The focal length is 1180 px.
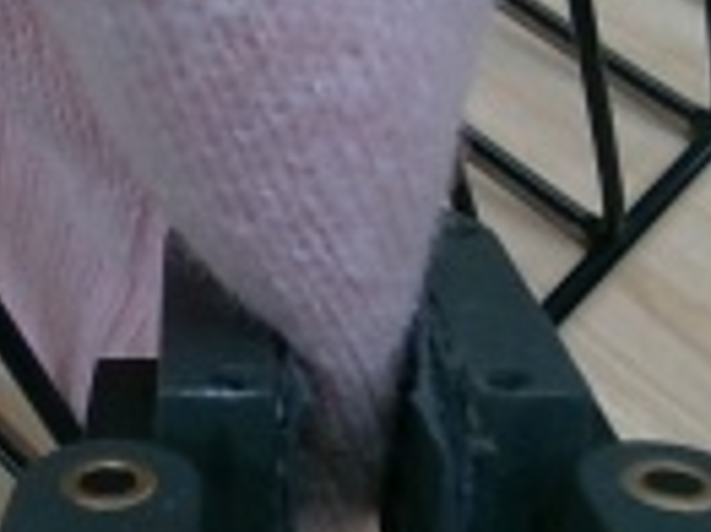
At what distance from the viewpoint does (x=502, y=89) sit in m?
0.217

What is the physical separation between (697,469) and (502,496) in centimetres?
1.2

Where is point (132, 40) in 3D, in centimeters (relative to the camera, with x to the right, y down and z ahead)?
(-1.3, -1.3, 6.8)

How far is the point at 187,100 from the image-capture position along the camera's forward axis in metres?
0.071

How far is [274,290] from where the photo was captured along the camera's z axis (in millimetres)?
82

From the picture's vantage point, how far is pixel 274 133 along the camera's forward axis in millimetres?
74

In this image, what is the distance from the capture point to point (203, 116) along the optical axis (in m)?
0.072

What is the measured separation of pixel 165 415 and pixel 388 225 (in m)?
0.020

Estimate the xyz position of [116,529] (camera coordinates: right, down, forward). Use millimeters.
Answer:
(-13, 15, 65)

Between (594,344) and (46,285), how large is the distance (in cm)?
9.2

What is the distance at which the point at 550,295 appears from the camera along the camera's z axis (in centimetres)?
19.5

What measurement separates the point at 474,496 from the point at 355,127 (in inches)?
0.98

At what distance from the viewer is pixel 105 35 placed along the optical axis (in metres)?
0.068

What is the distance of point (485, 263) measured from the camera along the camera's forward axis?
9.6cm

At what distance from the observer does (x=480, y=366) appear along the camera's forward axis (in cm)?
8.0

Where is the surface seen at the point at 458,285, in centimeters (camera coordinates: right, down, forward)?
(0.8, 0.1, 9.2)
